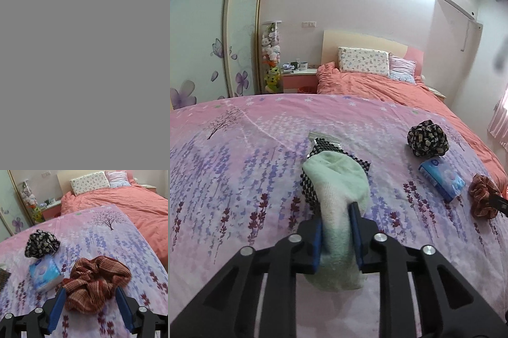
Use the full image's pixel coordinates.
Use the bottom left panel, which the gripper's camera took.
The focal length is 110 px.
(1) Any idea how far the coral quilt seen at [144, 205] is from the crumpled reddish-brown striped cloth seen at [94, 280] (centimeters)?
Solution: Approximately 112.5 centimeters.
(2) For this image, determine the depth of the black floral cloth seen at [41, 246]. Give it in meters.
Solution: Looks like 0.201 meters.
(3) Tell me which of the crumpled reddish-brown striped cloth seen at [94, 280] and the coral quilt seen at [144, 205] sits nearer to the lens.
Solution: It's the crumpled reddish-brown striped cloth.
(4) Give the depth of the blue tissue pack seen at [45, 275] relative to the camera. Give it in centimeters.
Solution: The depth is 17.0 centimeters.
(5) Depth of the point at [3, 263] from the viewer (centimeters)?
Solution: Approximately 29.1 centimeters.
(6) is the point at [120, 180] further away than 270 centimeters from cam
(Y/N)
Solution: N.
